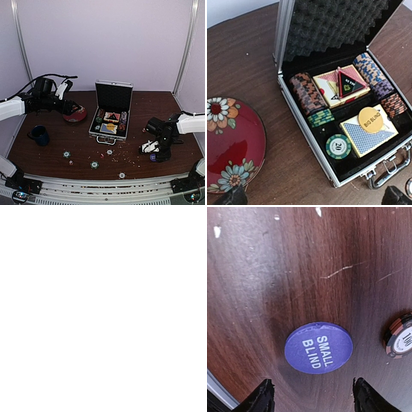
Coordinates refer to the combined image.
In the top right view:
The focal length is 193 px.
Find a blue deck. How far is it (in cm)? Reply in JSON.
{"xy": [368, 134], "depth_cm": 30.5}
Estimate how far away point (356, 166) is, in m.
0.274
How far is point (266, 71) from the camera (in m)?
0.365
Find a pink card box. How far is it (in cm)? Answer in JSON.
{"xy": [325, 92], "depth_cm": 33.3}
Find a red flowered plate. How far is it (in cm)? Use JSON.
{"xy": [219, 145], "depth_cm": 27.3}
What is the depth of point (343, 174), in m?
0.260
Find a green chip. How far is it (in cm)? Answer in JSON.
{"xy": [339, 146], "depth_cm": 29.5}
